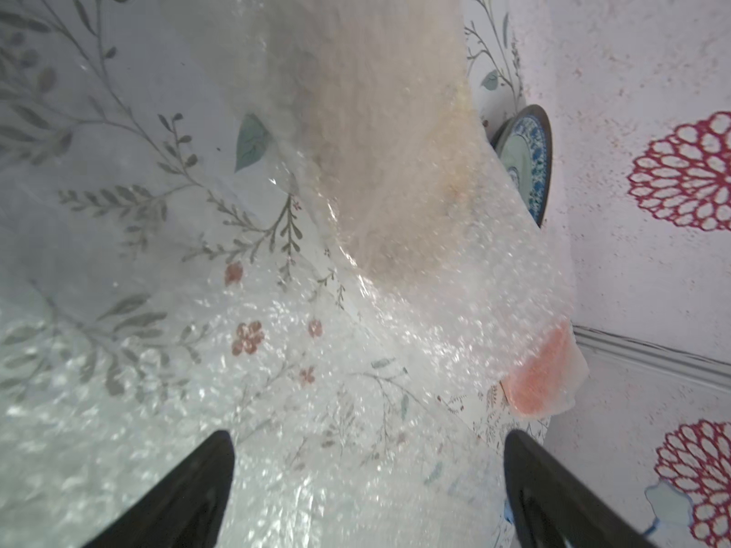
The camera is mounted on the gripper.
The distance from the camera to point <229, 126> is 4.9 in.
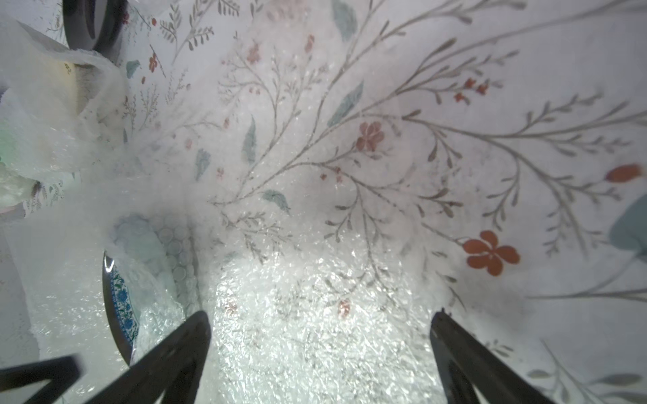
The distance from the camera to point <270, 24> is 6.1 in.
